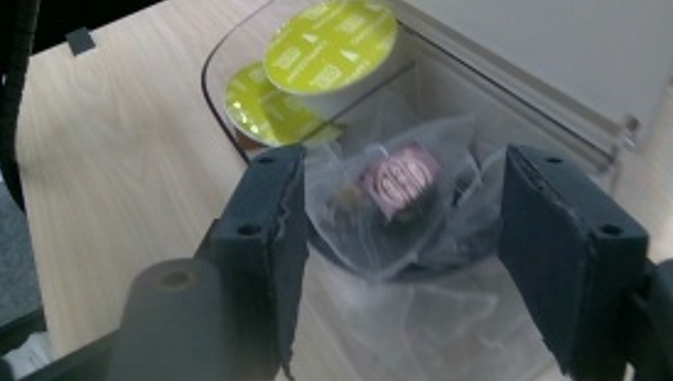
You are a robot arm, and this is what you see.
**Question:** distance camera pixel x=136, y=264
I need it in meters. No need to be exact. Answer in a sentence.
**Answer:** From the look of it, pixel x=136, y=264 is 0.30 m from the camera.

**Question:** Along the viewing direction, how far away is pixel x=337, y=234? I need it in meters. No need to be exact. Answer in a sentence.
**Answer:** From the lens, pixel x=337, y=234 is about 0.16 m away.

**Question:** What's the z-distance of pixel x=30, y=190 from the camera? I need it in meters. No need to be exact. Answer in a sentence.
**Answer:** The photo places pixel x=30, y=190 at a depth of 0.36 m.

